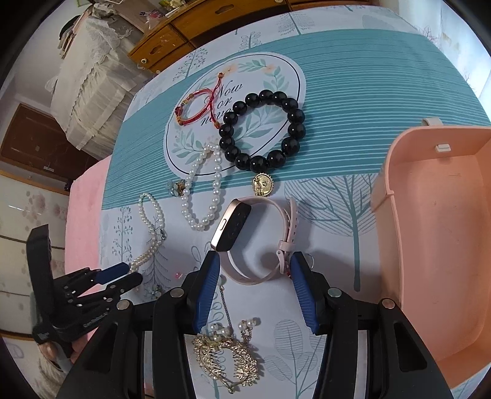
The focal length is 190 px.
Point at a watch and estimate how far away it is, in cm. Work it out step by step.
Position in the image: (236, 215)
Endpoints: (251, 284), (256, 196)
Apparent span = √((256 − 251)² + (284 − 196)²) = 88 px
Real span ≈ 7.0 cm
Depth = focal length × real span ÷ apparent span = 190 × 7.0 ÷ 88 = 15.1 cm
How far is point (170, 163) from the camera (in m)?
0.220
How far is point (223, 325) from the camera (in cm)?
14.9
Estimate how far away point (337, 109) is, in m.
0.139
